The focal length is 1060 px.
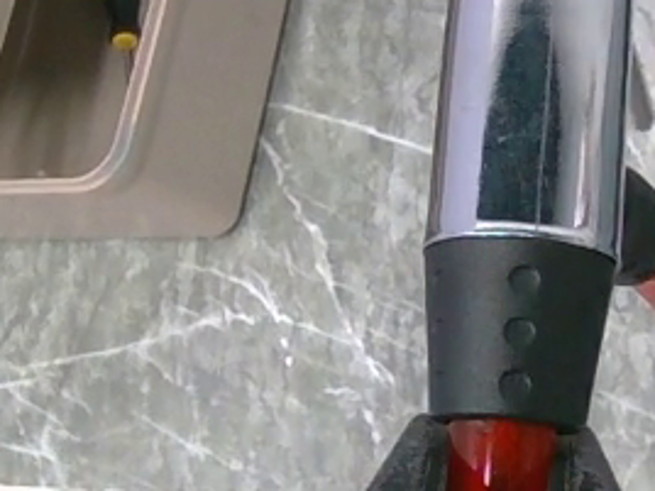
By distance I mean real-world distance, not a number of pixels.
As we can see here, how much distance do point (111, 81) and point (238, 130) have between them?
12.3 cm

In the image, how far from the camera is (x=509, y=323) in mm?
121

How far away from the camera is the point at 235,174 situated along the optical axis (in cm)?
57.5

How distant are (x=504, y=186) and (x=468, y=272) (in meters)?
0.011

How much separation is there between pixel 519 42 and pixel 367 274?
409mm

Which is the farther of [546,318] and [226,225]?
[226,225]

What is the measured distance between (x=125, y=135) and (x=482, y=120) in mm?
376

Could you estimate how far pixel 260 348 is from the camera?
0.555 metres

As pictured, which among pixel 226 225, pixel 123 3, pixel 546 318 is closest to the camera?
pixel 546 318

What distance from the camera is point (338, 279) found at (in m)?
0.544

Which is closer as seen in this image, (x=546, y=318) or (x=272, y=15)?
(x=546, y=318)

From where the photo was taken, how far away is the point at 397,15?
1.909 ft

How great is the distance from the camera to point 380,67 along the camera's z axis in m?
0.575

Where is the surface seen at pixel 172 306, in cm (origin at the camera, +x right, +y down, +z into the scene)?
(-7.9, 3.4, 59.3)

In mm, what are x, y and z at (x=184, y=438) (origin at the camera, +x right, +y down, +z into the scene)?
(-70, 99, 560)

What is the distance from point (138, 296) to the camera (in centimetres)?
60.7

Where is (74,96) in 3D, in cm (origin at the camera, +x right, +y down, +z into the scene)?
(-14.3, -8.6, 67.5)

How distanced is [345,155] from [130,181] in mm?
117

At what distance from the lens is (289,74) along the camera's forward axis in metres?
0.607

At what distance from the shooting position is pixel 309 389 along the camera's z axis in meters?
0.531

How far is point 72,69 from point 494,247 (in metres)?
0.592

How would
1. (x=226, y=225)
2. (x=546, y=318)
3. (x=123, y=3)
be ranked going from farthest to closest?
(x=123, y=3) > (x=226, y=225) > (x=546, y=318)
